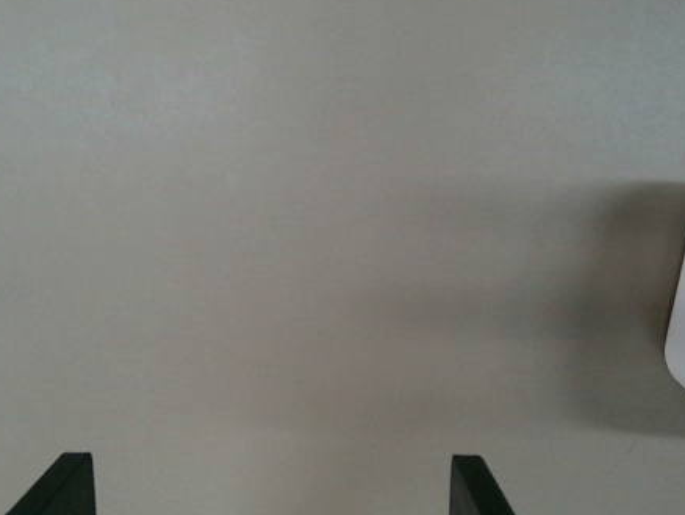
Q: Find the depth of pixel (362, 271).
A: 592mm.
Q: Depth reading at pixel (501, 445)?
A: 634mm.
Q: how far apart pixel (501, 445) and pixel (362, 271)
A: 235mm.
